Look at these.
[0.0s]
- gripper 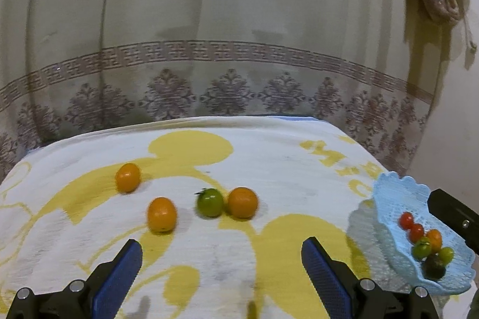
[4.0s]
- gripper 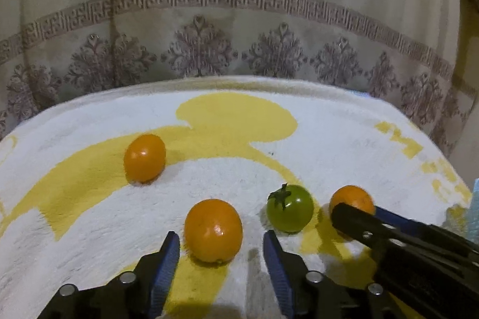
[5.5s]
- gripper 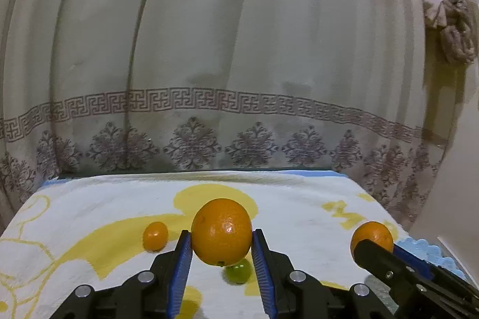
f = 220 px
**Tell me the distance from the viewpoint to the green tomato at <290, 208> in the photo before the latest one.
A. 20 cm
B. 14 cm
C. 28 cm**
B

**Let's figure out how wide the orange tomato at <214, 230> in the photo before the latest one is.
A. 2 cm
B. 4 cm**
B

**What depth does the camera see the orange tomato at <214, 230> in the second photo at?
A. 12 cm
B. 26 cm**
A

